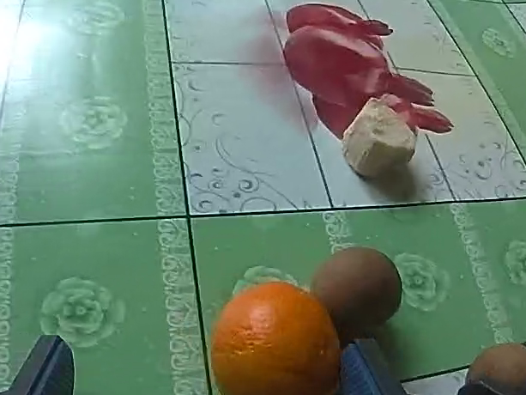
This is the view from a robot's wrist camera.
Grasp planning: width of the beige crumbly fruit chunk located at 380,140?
23 millimeters wide.
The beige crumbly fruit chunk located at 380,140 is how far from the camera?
Close to 165 millimeters.
